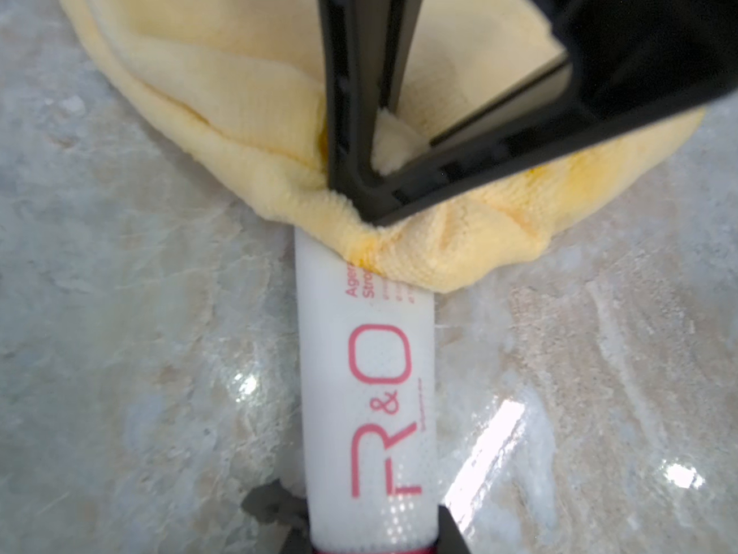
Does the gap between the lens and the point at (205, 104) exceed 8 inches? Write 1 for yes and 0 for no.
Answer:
0
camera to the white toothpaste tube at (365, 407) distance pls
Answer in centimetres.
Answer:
7.9 centimetres
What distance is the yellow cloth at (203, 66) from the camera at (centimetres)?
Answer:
10.5 centimetres
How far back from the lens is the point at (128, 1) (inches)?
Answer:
4.6 inches
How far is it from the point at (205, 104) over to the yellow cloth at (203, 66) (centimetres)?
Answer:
1.0 centimetres
